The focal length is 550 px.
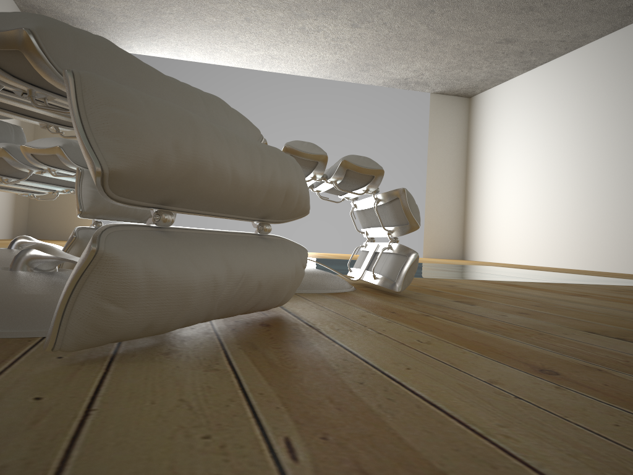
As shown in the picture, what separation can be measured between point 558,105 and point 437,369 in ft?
21.3

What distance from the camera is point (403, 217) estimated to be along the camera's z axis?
1.52 m

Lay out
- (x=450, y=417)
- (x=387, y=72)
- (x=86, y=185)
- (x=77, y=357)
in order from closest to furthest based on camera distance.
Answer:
1. (x=450, y=417)
2. (x=77, y=357)
3. (x=86, y=185)
4. (x=387, y=72)

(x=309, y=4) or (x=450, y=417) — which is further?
(x=309, y=4)

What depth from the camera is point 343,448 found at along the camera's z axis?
367 mm

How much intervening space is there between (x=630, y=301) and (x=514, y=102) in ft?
19.4

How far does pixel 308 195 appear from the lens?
102 cm

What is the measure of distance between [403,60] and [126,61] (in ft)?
21.2

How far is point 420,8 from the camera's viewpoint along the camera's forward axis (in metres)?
5.29

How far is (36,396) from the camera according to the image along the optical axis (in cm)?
45

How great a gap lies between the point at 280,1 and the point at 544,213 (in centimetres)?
384

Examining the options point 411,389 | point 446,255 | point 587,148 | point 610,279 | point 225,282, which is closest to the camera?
point 411,389

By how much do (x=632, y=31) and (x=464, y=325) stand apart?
5.59 m

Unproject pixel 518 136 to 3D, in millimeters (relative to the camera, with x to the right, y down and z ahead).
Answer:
(2606, -1089, 7053)

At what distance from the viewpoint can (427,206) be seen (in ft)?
26.5

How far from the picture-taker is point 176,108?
649 millimetres

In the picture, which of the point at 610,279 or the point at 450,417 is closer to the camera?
the point at 450,417

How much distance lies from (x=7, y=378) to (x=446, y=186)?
8012mm

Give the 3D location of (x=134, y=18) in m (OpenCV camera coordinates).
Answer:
(-1.97, -2.19, 5.93)

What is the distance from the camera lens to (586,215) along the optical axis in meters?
5.81

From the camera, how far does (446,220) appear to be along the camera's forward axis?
816cm

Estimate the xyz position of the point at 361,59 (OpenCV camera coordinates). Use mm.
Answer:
(567, -2014, 6843)

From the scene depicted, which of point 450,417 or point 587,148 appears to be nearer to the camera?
point 450,417
